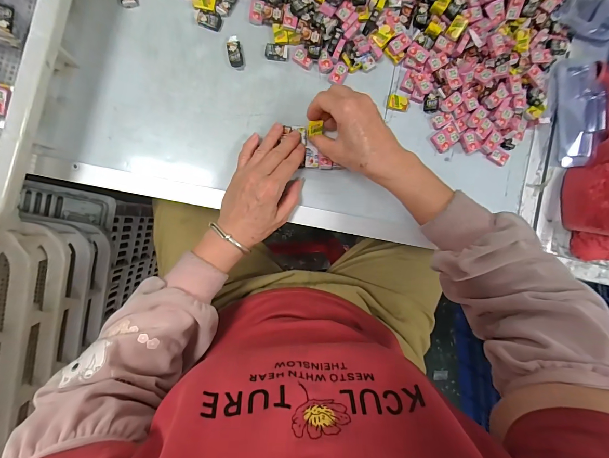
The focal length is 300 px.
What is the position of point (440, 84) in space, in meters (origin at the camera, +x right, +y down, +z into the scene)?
(0.179, -0.190, 0.398)

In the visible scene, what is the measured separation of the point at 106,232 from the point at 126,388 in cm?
36.9

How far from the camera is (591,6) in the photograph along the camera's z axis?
0.401 metres

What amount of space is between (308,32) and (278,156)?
155 millimetres

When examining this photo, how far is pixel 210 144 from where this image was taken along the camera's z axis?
0.385 m

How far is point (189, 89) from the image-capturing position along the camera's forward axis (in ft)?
1.231

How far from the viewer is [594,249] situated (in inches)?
16.05

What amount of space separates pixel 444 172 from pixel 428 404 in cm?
29.9

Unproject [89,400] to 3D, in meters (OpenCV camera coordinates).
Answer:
(-0.168, 0.134, 0.237)

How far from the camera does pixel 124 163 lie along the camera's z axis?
375mm

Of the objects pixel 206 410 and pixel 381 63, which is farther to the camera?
pixel 381 63

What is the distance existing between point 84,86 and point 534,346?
0.540 meters

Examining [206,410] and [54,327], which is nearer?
[206,410]

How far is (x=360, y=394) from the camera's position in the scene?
235 mm

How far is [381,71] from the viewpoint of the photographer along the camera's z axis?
0.405 m

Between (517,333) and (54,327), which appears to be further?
(54,327)

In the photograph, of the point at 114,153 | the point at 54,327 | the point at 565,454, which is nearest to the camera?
the point at 565,454

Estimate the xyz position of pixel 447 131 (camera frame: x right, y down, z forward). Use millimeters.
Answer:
(191, -130, 406)

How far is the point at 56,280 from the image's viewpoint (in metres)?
0.408

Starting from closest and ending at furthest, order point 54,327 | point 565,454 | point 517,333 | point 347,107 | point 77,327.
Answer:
point 565,454 → point 517,333 → point 347,107 → point 54,327 → point 77,327

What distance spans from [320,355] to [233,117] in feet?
0.974

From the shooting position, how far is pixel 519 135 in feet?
1.322

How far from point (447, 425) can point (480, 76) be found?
0.395 metres
